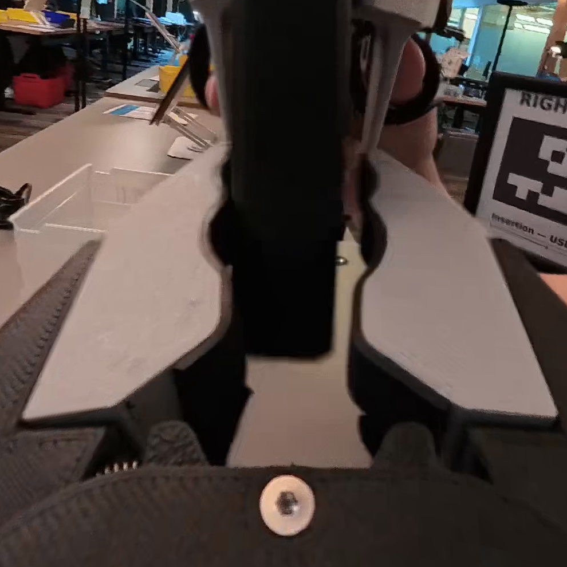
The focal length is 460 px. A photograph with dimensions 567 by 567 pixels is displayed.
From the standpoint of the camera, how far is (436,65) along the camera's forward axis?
185mm

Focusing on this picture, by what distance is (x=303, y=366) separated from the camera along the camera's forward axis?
502 millimetres

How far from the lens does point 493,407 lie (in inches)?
2.65

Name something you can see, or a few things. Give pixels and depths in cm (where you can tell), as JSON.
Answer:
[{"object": "long black bar-shaped hub", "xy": [287, 51], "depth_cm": 7.5}, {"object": "clear plastic tray", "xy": [91, 194]}]

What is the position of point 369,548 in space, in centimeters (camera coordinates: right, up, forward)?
(0.9, -2.6, 5.3)

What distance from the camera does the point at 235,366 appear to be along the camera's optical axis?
8.4 cm

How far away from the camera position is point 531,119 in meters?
0.70

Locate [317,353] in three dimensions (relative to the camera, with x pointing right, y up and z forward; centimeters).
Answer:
(0.8, -1.3, 10.2)

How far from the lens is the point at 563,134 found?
2.218 feet

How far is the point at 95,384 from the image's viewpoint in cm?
7.2

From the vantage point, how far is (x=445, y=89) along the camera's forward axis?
13.944ft
